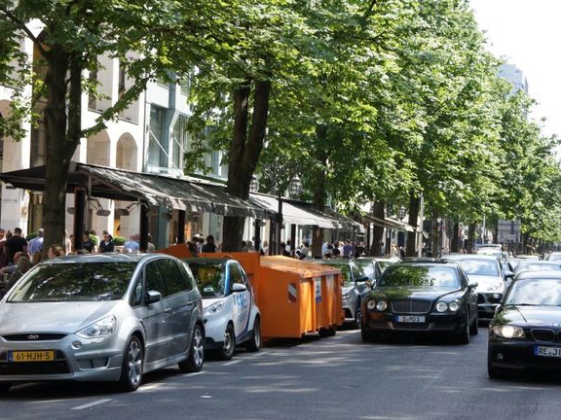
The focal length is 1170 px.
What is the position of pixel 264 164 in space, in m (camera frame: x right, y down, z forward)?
(-0.53, -1.49, 38.44)

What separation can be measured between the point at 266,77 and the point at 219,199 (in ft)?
22.0

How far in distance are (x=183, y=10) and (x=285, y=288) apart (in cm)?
523

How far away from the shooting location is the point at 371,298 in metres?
21.9

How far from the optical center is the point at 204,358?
1777 centimetres

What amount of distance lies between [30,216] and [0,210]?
2.17 meters

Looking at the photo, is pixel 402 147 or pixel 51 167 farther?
pixel 402 147

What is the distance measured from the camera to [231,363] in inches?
701

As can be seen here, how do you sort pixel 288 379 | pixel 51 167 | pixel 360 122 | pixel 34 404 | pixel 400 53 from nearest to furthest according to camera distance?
pixel 34 404 < pixel 288 379 < pixel 51 167 < pixel 400 53 < pixel 360 122

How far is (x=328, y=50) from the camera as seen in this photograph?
2151 cm

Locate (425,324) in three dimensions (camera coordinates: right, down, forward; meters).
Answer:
(2.65, 2.10, 21.53)

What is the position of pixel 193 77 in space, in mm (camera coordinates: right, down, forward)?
(-1877, -2862, 25224)

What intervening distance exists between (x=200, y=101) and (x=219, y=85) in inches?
398

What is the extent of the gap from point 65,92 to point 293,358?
657 centimetres

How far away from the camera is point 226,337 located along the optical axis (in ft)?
59.4

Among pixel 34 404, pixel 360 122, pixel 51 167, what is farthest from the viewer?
pixel 360 122

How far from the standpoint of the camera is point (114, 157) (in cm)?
4450

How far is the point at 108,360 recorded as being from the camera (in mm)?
13247

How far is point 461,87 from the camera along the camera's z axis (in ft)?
157

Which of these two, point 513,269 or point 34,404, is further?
point 513,269

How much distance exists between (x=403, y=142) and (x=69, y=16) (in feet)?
76.2

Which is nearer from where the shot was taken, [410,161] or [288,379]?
[288,379]

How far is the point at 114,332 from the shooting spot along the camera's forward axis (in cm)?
1333
